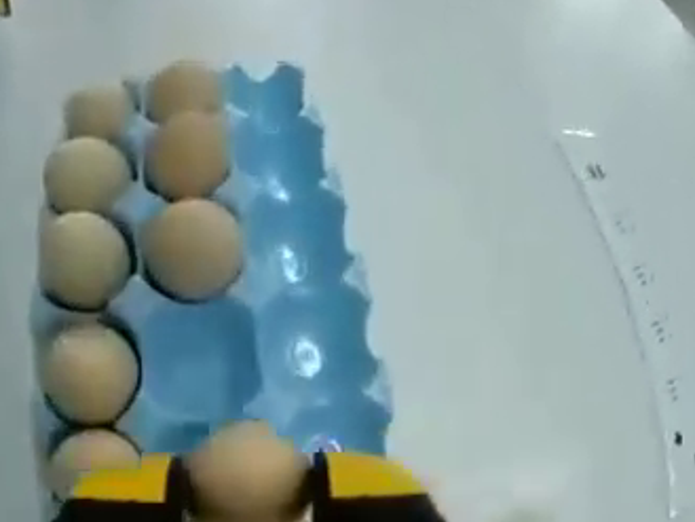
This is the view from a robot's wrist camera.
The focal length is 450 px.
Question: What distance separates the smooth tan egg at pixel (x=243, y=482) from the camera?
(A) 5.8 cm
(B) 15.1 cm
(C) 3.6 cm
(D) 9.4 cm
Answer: (D)

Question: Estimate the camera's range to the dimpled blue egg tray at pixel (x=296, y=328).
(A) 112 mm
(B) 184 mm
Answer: (B)

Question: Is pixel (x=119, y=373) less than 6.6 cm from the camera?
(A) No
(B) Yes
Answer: (A)

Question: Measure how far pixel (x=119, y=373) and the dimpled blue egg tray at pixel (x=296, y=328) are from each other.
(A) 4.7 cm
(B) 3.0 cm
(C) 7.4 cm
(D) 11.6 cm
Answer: (C)

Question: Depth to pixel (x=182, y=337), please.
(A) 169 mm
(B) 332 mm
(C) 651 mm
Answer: (A)

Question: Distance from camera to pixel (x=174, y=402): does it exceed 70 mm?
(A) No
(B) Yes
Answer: (B)

